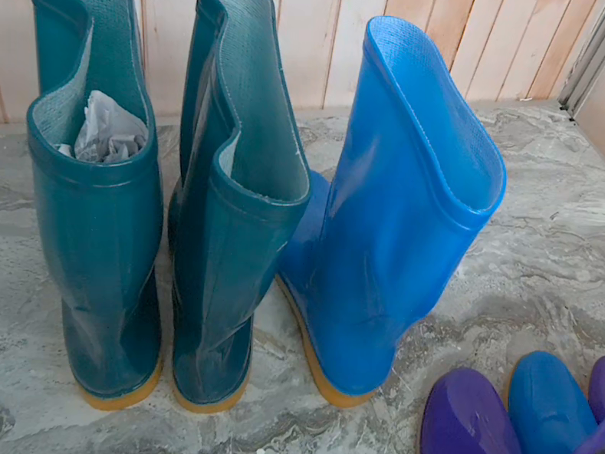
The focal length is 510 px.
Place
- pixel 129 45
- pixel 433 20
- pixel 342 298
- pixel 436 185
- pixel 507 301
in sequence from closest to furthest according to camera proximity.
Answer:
pixel 436 185
pixel 129 45
pixel 342 298
pixel 507 301
pixel 433 20

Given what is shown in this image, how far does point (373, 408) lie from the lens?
459 millimetres

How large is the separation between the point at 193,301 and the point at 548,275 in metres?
0.429

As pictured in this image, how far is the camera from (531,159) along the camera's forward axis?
2.314 ft

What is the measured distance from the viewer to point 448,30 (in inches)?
27.37

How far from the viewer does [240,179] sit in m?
0.236

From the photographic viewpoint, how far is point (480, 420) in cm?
40.9

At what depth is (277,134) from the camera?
0.248 metres

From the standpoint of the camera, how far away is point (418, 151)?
10.69 inches

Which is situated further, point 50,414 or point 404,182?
point 50,414

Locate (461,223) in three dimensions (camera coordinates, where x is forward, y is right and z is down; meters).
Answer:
(0.254, 0.082, -0.001)

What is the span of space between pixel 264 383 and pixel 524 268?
320 mm

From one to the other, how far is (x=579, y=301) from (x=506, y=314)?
106 mm

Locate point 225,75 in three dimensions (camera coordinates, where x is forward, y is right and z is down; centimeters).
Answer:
(26.3, -3.5, -7.0)

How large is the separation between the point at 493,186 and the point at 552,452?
10.25 inches

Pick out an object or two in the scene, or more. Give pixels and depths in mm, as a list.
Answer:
- blue boot (398,203): 298 mm

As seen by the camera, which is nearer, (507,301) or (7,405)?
(7,405)

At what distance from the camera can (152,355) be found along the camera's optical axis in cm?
42.3
